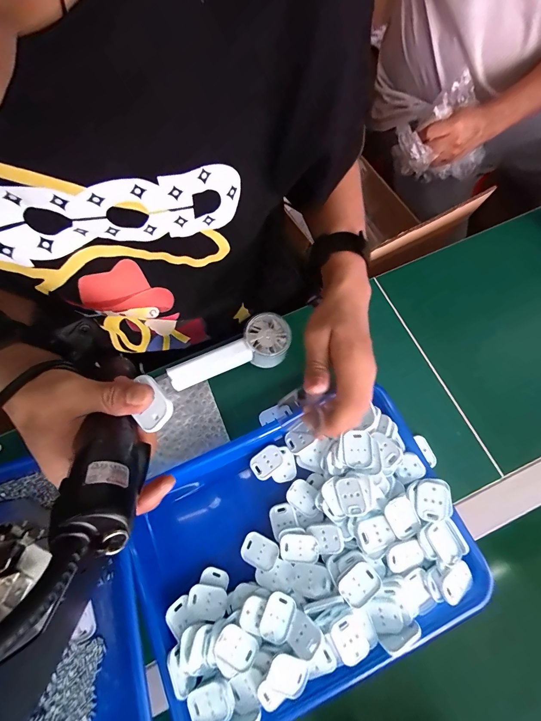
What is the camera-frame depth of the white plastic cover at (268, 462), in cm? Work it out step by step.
Edge pixels: (253, 473), (281, 451)
Physical span across the line of sight ≈ 4.1 cm
Span in the image = √((281 - 253)² + (473 - 451)²) = 36 px
Focal length ≈ 320 px
Depth = focal length · physical span / span in the image = 320 · 4.1 / 36 = 36.4 cm
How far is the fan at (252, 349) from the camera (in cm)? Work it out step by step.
Edge pixels: (177, 391), (287, 323)
Physical span across the line of sight ≈ 16.0 cm
Span in the image = √((287 - 177)² + (391 - 323)²) = 129 px
Depth = focal length · physical span / span in the image = 320 · 16.0 / 129 = 39.7 cm
